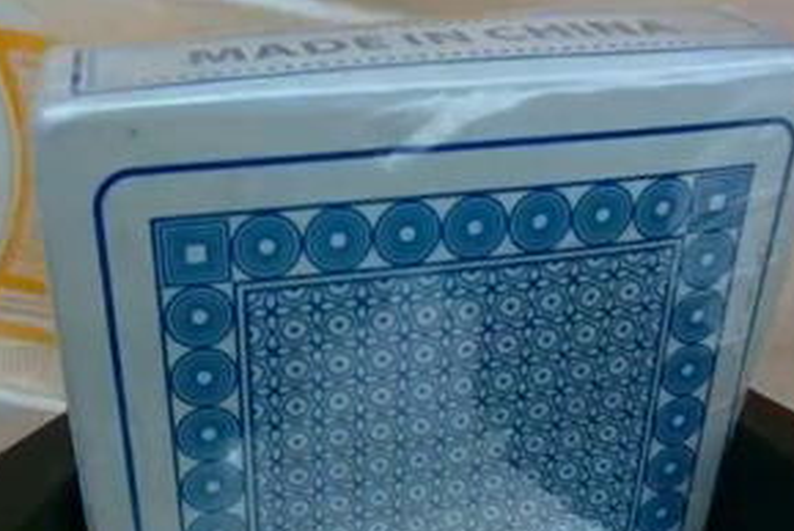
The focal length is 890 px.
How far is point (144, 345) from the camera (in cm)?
7.0
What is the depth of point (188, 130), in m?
0.063
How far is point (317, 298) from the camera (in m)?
0.070
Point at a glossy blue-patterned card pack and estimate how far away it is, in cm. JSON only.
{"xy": [421, 232], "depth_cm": 6.9}
